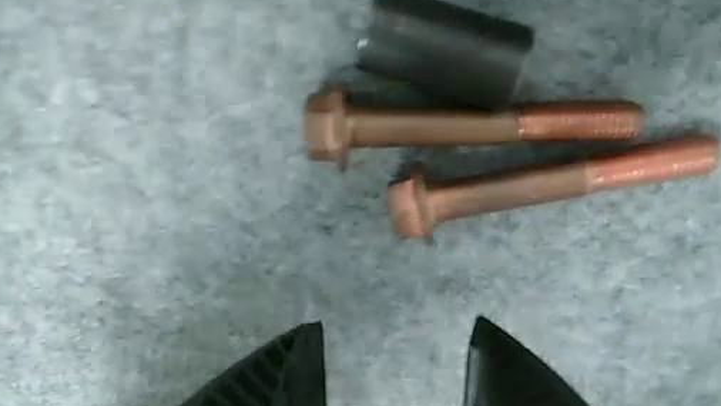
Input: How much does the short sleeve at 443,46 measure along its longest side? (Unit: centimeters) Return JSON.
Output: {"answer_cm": 3.0}
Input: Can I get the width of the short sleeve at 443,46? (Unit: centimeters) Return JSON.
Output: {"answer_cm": 1.8}
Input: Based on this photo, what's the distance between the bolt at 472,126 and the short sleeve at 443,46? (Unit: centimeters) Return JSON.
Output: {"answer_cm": 1.7}
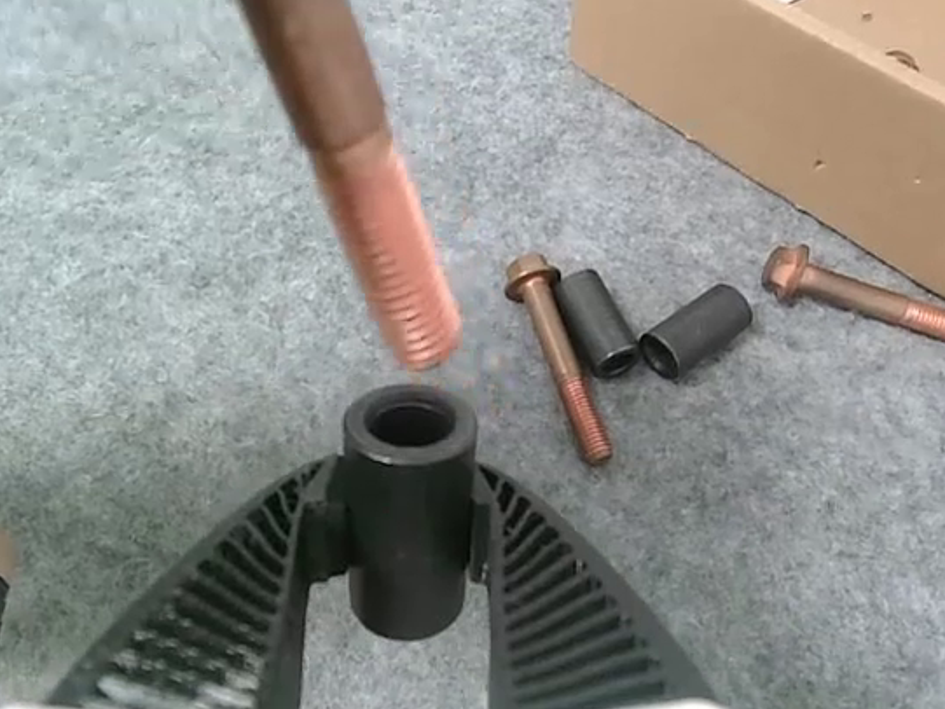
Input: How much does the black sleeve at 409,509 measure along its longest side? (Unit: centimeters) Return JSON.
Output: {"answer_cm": 4.1}
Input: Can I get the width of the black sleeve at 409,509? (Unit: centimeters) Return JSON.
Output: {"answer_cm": 1.9}
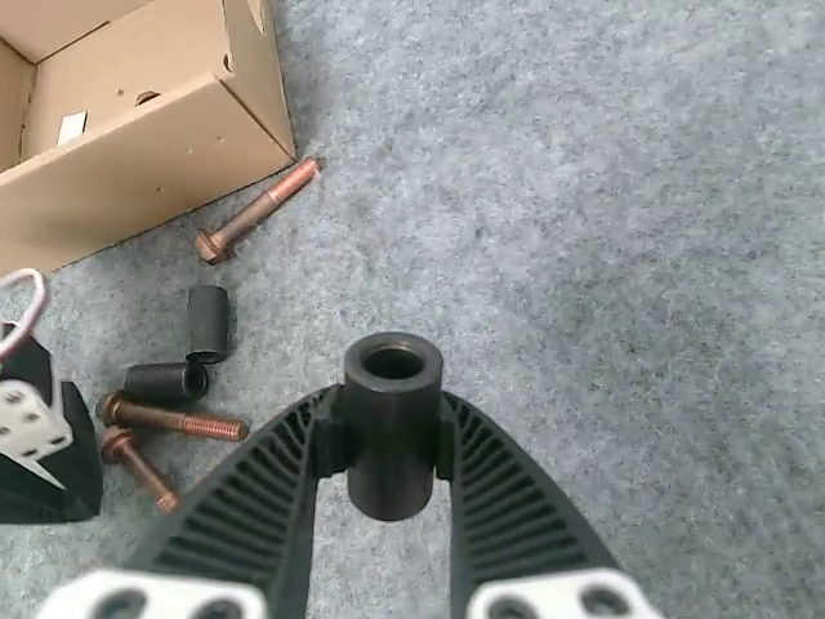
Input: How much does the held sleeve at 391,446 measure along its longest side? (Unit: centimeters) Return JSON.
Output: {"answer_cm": 4.1}
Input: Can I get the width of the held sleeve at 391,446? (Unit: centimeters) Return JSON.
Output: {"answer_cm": 1.9}
